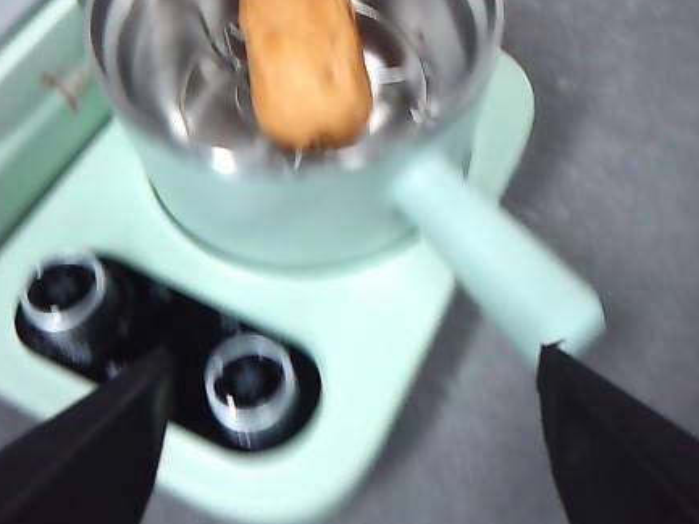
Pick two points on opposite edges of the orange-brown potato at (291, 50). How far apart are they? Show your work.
True size ~ 4.4 cm
Endpoints: (248, 58), (361, 38)
Size in the image = sqrt((361 - 248)**2 + (58 - 38)**2) = 115 px
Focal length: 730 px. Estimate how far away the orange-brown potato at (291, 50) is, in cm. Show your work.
Depth = focal length * true size / size in the image = 730 * 4.4 / 115 = 27.9 cm
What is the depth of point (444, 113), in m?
0.25
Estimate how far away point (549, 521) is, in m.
0.31
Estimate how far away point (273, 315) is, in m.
0.30
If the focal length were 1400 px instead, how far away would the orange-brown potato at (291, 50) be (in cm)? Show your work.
Depth = focal length * true size / size in the image = 1400 * 4.4 / 115 = 53.6 cm
